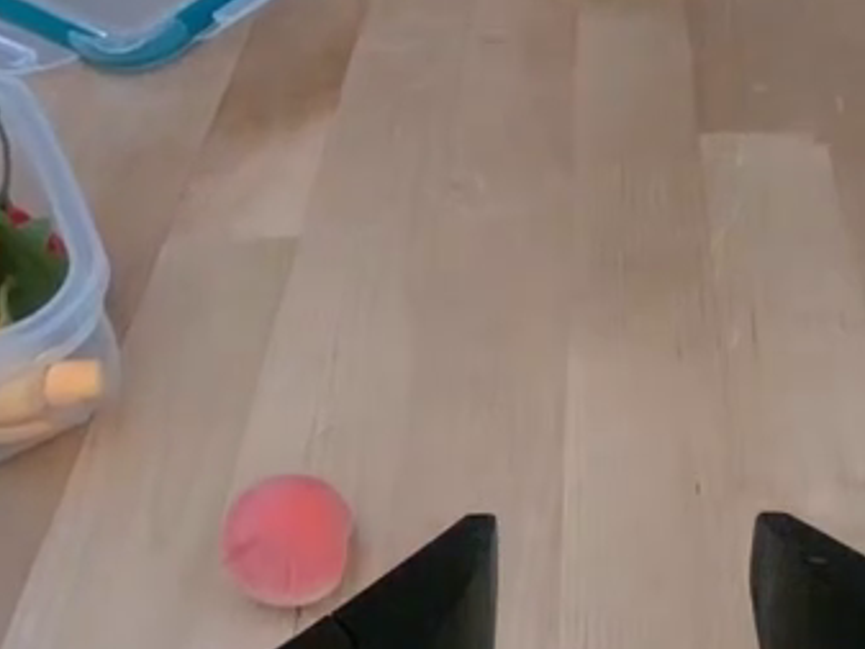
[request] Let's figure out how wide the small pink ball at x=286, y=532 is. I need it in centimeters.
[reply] 3.0 centimeters.
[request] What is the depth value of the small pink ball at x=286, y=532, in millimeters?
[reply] 201 millimeters.
